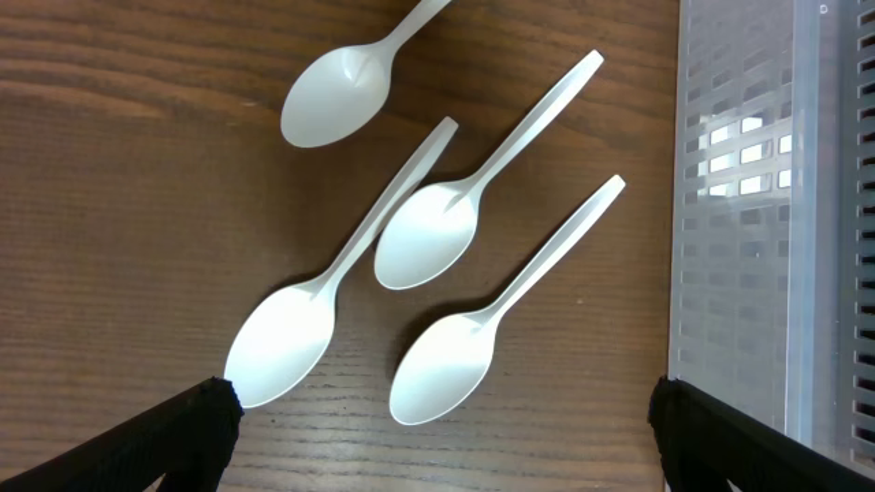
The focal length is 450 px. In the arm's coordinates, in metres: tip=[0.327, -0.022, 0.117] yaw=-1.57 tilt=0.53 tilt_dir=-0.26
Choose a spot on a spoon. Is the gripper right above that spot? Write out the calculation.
Spoon: pixel (429, 231)
Spot straight below the gripper: (400, 327)
Error right in the image ≈ 0.013 m
Error up in the image ≈ 0.047 m
Image right, in the arm's axes = (cos(yaw), sin(yaw)) = (cos(-1.57), sin(-1.57)) = (0.001, -1.000)
Image up, in the arm's axes = (-sin(yaw), cos(yaw)) = (1.000, 0.001)
Move = error right * image right + error up * image up = 0.013 * (0.001, -1.000) + 0.047 * (1.000, 0.001) = (0.047, -0.013) m
Goal = tip + move = (0.327, -0.022) + (0.047, -0.013) = (0.374, -0.035) m
Distance to move = sqrt(0.047^2 + (-0.013)^2) = 0.049 m
Lined up (within 0.02 m)? 0.049 >= 0.02, so no
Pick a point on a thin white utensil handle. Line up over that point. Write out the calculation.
Thin white utensil handle: pixel (566, 237)
Spot straight below the gripper: (400, 327)
Error right in the image ≈ 0.086 m
Error up in the image ≈ 0.046 m
Image right, in the arm's axes = (cos(yaw), sin(yaw)) = (cos(-1.57), sin(-1.57)) = (0.001, -1.000)
Image up, in the arm's axes = (-sin(yaw), cos(yaw)) = (1.000, 0.001)
Move = error right * image right + error up * image up = 0.086 * (0.001, -1.000) + 0.046 * (1.000, 0.001) = (0.046, -0.086) m
Goal = tip + move = (0.327, -0.022) + (0.046, -0.086) = (0.373, -0.108) m
Distance to move = sqrt(0.046^2 + (-0.086)^2) = 0.098 m
Lined up to begin with (within 0.02 m)? 0.098 >= 0.02, so no
